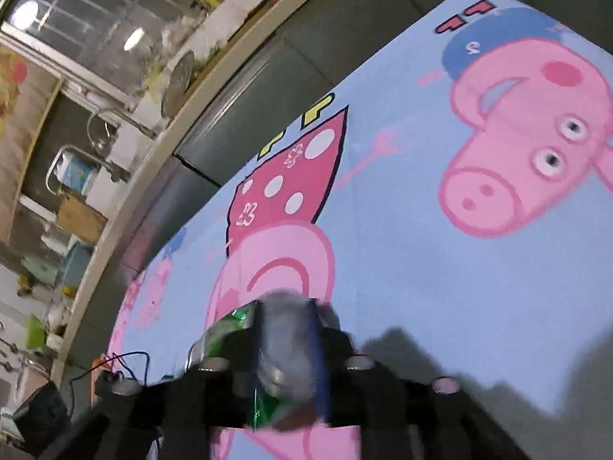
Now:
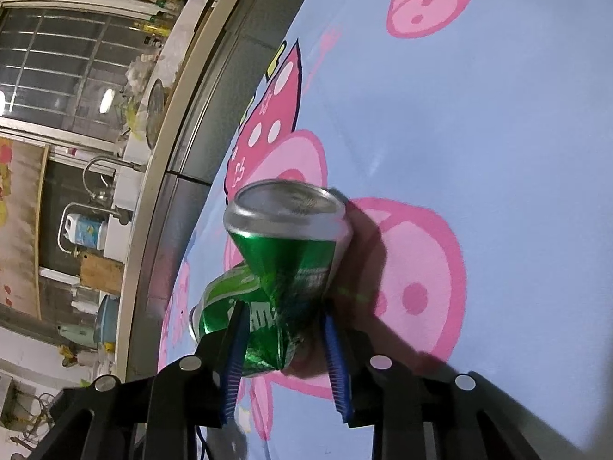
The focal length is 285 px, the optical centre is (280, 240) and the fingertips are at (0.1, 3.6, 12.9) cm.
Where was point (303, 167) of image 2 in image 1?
[311, 271]
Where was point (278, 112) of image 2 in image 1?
[304, 183]
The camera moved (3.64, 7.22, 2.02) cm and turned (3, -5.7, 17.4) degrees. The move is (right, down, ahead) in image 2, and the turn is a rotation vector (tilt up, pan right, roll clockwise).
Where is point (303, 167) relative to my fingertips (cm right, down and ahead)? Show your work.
In image 1: (311, 271)
Lens distortion: small
With the camera's turn undone = (311, 271) rotated by (-3, 5.7, -17.4) degrees = (350, 271)
Parallax in y = 271 - 167 = 104 px
Pixels from centre = 271 - 240 = 31 px
Depth = (focal length * move down - pixels from centre * move ahead) / parallax = (285 * 7.22 - 31 * 2.02) / 104 = (2057.7 - 62.62) / 104 = 1995.08 / 104 = 19.2 cm
Right of the camera = (x - centre x) * depth / focal length = (303 - 280) * 19.2 / 285 = 1.5 cm
Down from the camera = (y - centre y) * depth / focal length = (167 - 240) * 19.2 / 285 = -4.9 cm
From the fingertips = (right, down, depth) - fingertips = (1.5, -4.9, 19.2) - (0.1, 3.6, 12.9) = (1.4, -8.5, 6.3) cm
Would closing now pinch that exact spot? no
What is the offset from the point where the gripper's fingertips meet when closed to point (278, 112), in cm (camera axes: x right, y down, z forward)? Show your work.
In image 1: (304, 183)
Lens distortion: too large to triangulate
Estimated depth: about 24.9 cm
Right of the camera: about -0.1 cm
Down from the camera: about -12.1 cm
From the fingertips = (right, down, depth) - fingertips = (-0.1, -12.1, 24.9) - (0.1, 3.6, 12.9) = (-0.2, -15.7, 12.0) cm
Would closing now pinch that exact spot? no
